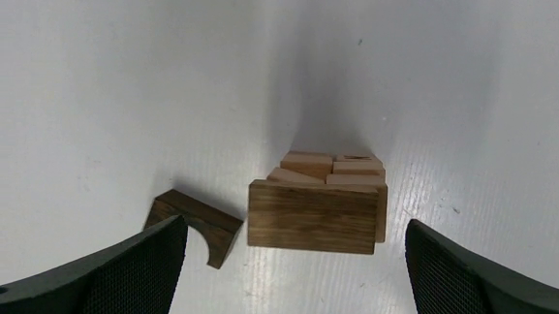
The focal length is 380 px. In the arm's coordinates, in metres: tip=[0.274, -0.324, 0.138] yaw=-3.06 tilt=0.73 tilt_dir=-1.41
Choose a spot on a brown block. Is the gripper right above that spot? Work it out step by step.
Brown block: pixel (292, 215)
Spot straight below the gripper: (299, 209)
Error right in the image ≈ -0.003 m
Error up in the image ≈ -0.003 m
Image right, in the arm's axes = (cos(yaw), sin(yaw)) = (cos(-3.06), sin(-3.06)) = (-0.997, -0.082)
Image up, in the arm's axes = (-sin(yaw), cos(yaw)) = (0.082, -0.997)
Move = error right × image right + error up × image up = -0.003 × (-0.997, -0.082) + (-0.003) × (0.082, -0.997) = (0.003, 0.003) m
New position = tip + move = (0.274, -0.324) + (0.003, 0.003) = (0.277, -0.321) m
Distance to move = √(0.003² + 0.003²) = 0.004 m
Lined up (within 0.02 m)? 0.004 < 0.02, so yes
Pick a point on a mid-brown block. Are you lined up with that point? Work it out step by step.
Mid-brown block: pixel (313, 164)
Spot straight below the gripper: (299, 209)
Error right in the image ≈ 0.003 m
Error up in the image ≈ 0.016 m
Image right, in the arm's axes = (cos(yaw), sin(yaw)) = (cos(-3.06), sin(-3.06)) = (-0.997, -0.082)
Image up, in the arm's axes = (-sin(yaw), cos(yaw)) = (0.082, -0.997)
Move = error right × image right + error up × image up = 0.003 × (-0.997, -0.082) + 0.016 × (0.082, -0.997) = (-0.002, -0.016) m
New position = tip + move = (0.274, -0.324) + (-0.002, -0.016) = (0.272, -0.340) m
Distance to move = √((-0.002)² + (-0.016)²) = 0.016 m
Lined up (within 0.02 m)? 0.016 < 0.02, so yes
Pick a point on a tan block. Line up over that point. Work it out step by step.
Tan block: pixel (373, 167)
Spot straight below the gripper: (299, 209)
Error right in the image ≈ 0.037 m
Error up in the image ≈ 0.013 m
Image right, in the arm's axes = (cos(yaw), sin(yaw)) = (cos(-3.06), sin(-3.06)) = (-0.997, -0.082)
Image up, in the arm's axes = (-sin(yaw), cos(yaw)) = (0.082, -0.997)
Move = error right × image right + error up × image up = 0.037 × (-0.997, -0.082) + 0.013 × (0.082, -0.997) = (-0.036, -0.016) m
New position = tip + move = (0.274, -0.324) + (-0.036, -0.016) = (0.238, -0.340) m
Distance to move = √((-0.036)² + (-0.016)²) = 0.039 m
Lined up to begin with (within 0.02 m)? 0.039 ≥ 0.02, so no
